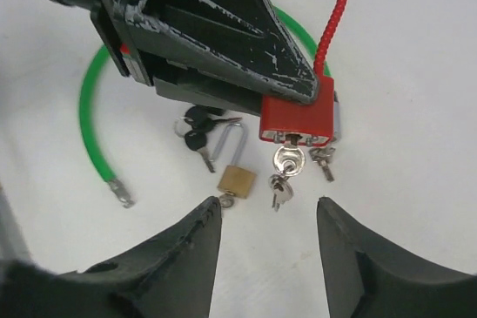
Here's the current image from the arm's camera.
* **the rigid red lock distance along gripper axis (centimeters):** 3
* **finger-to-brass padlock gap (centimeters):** 18
